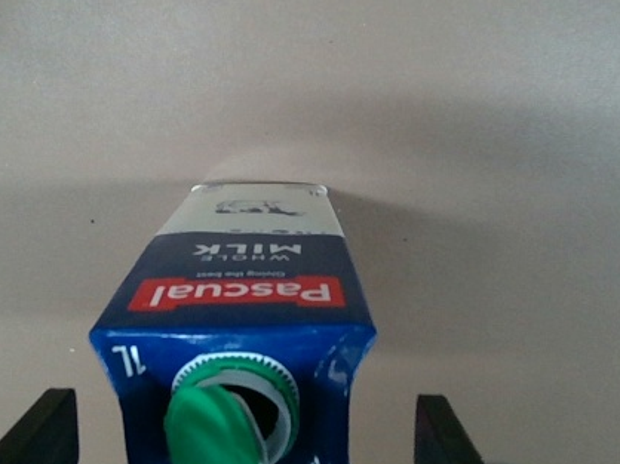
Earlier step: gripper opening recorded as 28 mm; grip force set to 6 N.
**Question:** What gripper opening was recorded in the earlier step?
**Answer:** 28 mm

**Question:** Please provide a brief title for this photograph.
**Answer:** Open milk carton near gripper

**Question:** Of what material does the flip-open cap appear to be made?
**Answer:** Plastic

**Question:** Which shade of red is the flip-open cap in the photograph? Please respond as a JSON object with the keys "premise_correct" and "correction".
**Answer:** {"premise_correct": false, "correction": "The cap is green, not red."}

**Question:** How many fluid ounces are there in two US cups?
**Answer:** Two US cups contain 16 US fluid ounces.

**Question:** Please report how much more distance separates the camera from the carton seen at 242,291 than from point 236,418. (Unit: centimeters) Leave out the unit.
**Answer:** 3.2

